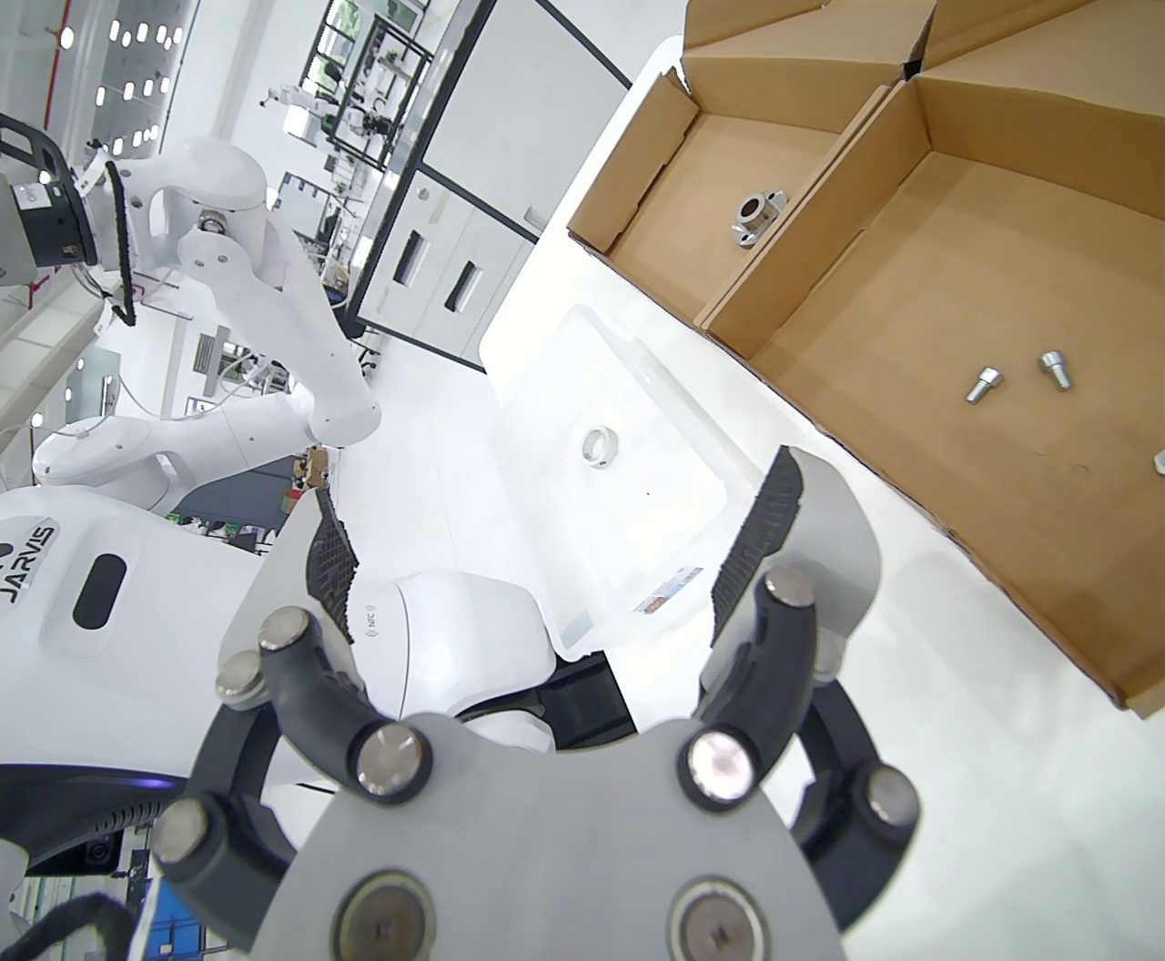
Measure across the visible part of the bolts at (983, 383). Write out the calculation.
Real span ≈ 2.4 cm
Opposite edges: (966, 401), (998, 369)
Span in the image = √((998 − 966)² + (401 − 369)²) = 45 px
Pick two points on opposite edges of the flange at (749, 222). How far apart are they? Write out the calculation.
Real span ≈ 5.5 cm
Opposite edges: (735, 239), (775, 191)
Span in the image = √((775 − 735)² + (239 − 191)²) = 62 px
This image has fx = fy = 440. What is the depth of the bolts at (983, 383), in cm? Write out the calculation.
Distance from the camera = focal length × real span ÷ span in the image = 440 × 2.4 ÷ 45 = 23.5 cm
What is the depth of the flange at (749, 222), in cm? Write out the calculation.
Distance from the camera = focal length × real span ÷ span in the image = 440 × 5.5 ÷ 62 = 39.0 cm
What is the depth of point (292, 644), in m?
0.077
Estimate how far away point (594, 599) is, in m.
0.477
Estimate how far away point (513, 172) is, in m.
0.917
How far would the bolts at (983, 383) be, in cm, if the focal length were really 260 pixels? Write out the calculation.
Distance from the camera = focal length × real span ÷ span in the image = 260 × 2.4 ÷ 45 = 13.9 cm
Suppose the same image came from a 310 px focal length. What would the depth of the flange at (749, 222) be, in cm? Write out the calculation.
Distance from the camera = focal length × real span ÷ span in the image = 310 × 5.5 ÷ 62 = 27.5 cm
